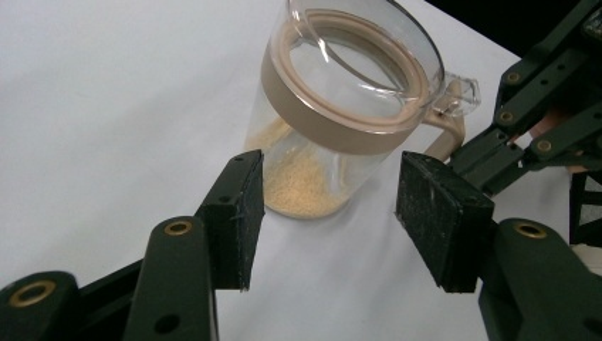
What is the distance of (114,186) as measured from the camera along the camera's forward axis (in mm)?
173

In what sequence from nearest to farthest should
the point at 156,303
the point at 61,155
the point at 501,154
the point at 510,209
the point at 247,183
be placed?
the point at 156,303 → the point at 247,183 → the point at 501,154 → the point at 61,155 → the point at 510,209

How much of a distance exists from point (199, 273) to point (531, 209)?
298mm

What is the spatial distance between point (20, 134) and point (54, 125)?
16 mm

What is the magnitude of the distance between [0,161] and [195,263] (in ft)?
0.569

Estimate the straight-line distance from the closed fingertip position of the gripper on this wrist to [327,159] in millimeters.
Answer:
35

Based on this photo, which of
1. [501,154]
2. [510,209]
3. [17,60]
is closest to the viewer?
[501,154]

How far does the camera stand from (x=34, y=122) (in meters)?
0.178

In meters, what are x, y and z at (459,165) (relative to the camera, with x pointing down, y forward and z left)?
(-0.003, 0.152, -0.078)

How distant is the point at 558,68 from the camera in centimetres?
14.5

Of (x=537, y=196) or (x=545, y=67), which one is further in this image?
(x=537, y=196)

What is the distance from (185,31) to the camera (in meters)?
0.254

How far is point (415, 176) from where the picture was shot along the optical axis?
9.4cm

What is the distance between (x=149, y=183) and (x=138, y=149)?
0.99 inches

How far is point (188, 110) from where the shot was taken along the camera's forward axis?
214mm

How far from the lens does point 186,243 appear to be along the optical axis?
66 mm

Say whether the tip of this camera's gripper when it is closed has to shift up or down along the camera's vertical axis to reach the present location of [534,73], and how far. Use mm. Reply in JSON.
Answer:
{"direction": "up", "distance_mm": 49}

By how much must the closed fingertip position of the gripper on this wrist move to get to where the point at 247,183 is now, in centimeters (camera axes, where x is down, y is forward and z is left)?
(0.2, -2.7, 2.5)

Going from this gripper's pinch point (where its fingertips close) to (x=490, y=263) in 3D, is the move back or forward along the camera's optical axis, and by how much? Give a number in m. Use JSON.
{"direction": "back", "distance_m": 0.040}

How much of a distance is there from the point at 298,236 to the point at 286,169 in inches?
1.97

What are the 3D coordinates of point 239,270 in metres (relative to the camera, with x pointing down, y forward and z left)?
(0.025, 0.078, 0.016)

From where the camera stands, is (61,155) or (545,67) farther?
(61,155)

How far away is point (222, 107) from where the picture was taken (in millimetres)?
223

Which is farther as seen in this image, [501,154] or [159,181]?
[159,181]

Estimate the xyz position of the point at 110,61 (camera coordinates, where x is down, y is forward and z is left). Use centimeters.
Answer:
(-7.7, 21.6, 13.5)

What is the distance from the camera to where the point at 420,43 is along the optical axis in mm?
136

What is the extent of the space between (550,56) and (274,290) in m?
0.181
